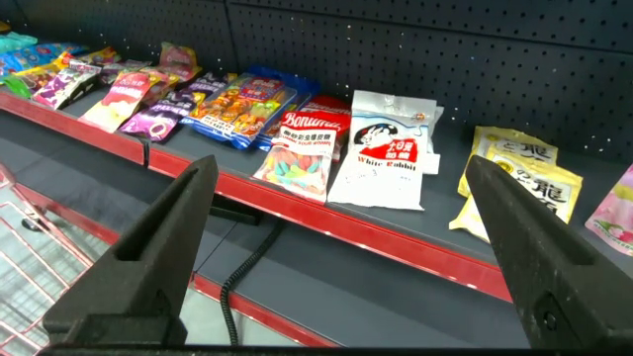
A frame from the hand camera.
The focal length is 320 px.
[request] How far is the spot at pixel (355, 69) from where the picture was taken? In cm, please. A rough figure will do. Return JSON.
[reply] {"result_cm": 66}
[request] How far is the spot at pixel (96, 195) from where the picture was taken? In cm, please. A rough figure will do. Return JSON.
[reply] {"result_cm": 109}
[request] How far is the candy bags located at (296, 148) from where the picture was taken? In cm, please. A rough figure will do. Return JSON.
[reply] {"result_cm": 54}
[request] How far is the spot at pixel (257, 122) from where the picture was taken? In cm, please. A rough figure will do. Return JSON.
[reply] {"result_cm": 60}
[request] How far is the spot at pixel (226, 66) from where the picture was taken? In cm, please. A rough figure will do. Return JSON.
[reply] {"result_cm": 80}
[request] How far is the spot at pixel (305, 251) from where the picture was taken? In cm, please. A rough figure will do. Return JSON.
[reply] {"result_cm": 91}
